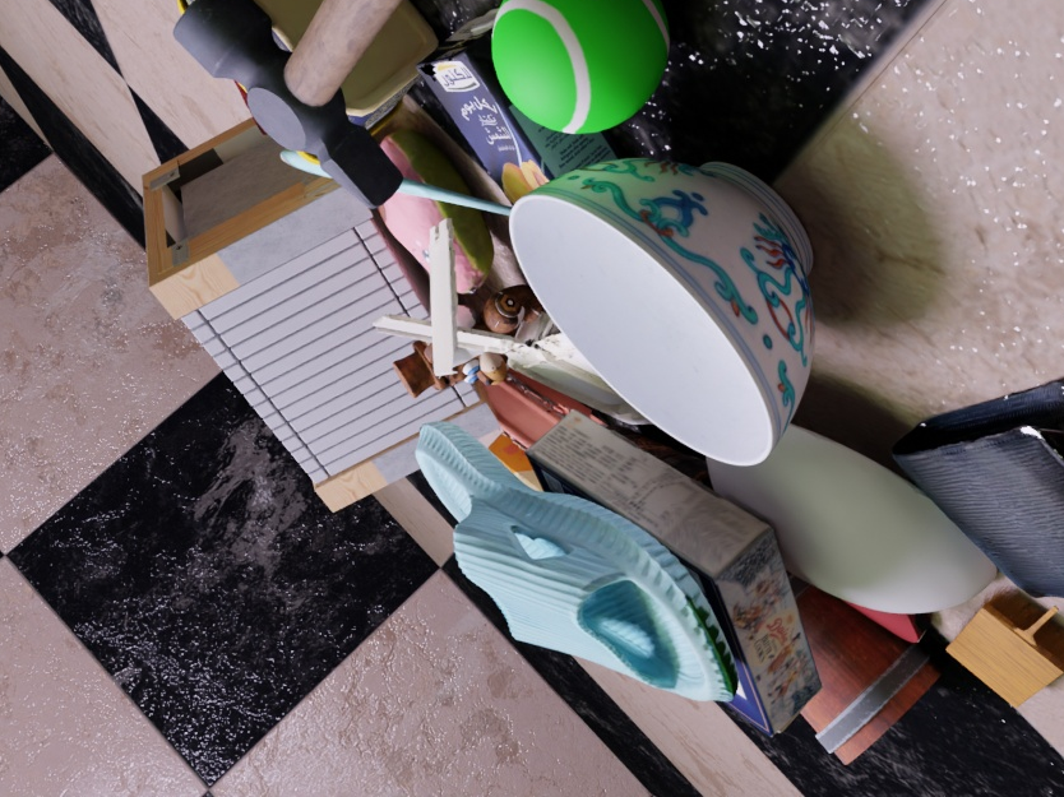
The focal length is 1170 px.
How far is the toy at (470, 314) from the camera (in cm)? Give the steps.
Edges: (524, 285), (413, 396)
Physical size ~ 10.3 cm
Size in the image = sqrt((524 - 413)**2 + (396 - 285)**2) = 157 px
Depth = focal length * physical size / size in the image = 1170 * 10.3 / 157 = 76.8 cm
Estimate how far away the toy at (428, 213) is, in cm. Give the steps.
Edges: (381, 138), (487, 278)
Physical size ~ 11.0 cm
Size in the image = sqrt((487 - 381)**2 + (278 - 138)**2) = 176 px
Depth = focal length * physical size / size in the image = 1170 * 11.0 / 176 = 73.1 cm
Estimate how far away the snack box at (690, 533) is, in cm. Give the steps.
Edges: (571, 412), (812, 698)
Physical size ~ 20.0 cm
Size in the image = sqrt((812 - 571)**2 + (698 - 412)**2) = 374 px
Depth = focal length * physical size / size in the image = 1170 * 20.0 / 374 = 62.6 cm
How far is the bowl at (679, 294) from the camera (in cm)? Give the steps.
Edges: (712, 162), (710, 459)
Physical size ~ 12.3 cm
Size in the image = sqrt((712 - 710)**2 + (459 - 162)**2) = 297 px
Depth = focal length * physical size / size in the image = 1170 * 12.3 / 297 = 48.5 cm
